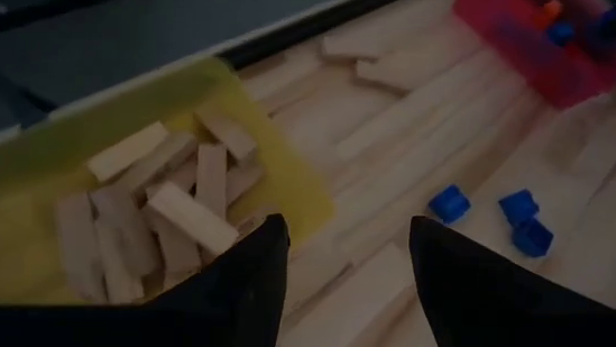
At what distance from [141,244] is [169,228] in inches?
0.94

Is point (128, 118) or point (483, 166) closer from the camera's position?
point (128, 118)

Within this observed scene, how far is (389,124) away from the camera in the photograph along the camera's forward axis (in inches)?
17.24

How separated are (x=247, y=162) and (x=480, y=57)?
15.72 inches

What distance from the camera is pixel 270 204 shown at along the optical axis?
33.3 cm

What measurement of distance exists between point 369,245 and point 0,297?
0.307 metres

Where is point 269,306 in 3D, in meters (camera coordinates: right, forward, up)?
(-0.009, 0.082, -0.030)

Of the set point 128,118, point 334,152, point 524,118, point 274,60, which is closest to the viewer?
point 128,118

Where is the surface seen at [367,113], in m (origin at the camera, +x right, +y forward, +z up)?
(0.072, 0.436, 0.072)

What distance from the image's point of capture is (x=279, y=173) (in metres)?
0.358

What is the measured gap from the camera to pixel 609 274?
429 mm

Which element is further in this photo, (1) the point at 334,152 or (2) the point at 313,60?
(2) the point at 313,60

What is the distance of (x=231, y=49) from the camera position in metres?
0.406

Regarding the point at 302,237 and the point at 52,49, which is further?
the point at 52,49

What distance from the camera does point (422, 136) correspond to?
1.454 feet

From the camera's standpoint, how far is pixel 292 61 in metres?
0.439

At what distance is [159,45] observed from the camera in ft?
4.582

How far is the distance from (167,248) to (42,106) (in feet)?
0.595

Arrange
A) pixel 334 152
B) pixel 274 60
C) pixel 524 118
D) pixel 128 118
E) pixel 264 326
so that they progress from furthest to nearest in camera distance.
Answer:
pixel 524 118 > pixel 274 60 > pixel 334 152 > pixel 128 118 > pixel 264 326

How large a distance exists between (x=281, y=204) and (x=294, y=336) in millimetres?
119

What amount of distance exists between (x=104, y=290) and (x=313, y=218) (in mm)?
184

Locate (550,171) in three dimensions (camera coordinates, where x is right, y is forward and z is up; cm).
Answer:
(32.6, 47.4, 0.3)

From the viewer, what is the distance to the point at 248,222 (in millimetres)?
320
